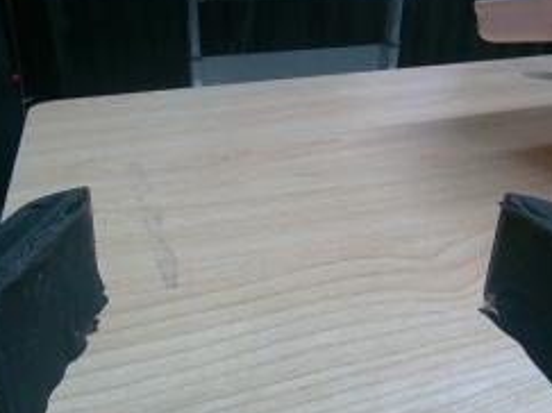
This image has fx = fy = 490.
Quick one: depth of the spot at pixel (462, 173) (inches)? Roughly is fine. Approximately 16 in
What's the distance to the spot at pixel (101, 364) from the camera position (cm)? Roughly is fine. Approximately 22 cm
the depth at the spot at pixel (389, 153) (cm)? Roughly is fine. Approximately 44 cm
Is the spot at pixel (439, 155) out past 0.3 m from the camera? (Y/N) Y
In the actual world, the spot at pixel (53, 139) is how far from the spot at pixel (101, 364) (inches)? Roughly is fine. Approximately 12 in
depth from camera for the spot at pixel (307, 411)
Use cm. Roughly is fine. Approximately 20 cm
